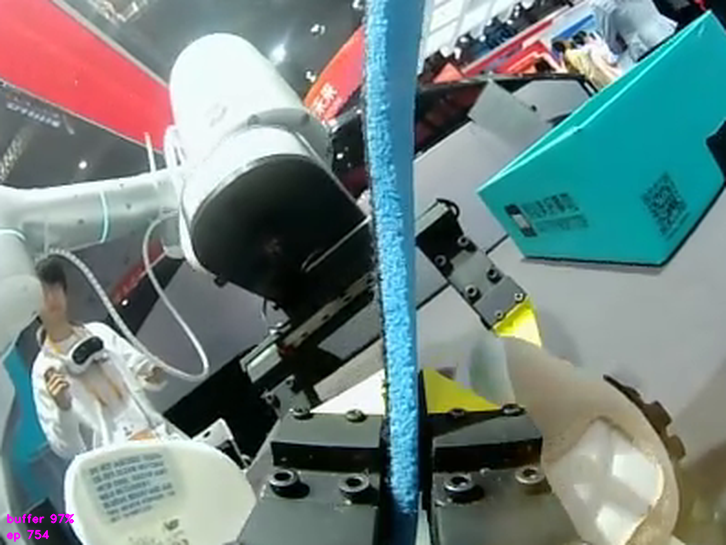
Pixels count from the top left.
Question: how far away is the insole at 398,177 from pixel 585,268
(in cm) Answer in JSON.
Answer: {"value_cm": 39.7}

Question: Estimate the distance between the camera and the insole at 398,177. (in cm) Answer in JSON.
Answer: {"value_cm": 7.4}

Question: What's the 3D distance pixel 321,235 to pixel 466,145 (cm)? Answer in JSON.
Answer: {"value_cm": 252.9}

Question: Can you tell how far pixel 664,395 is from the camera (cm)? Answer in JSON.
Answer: {"value_cm": 16.0}

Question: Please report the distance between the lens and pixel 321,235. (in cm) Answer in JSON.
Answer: {"value_cm": 18.3}

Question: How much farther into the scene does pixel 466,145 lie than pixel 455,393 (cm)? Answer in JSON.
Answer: {"value_cm": 236.2}

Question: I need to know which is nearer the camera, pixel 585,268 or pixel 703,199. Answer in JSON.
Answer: {"value": "pixel 703,199"}

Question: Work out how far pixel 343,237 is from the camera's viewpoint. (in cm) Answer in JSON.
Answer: {"value_cm": 19.1}

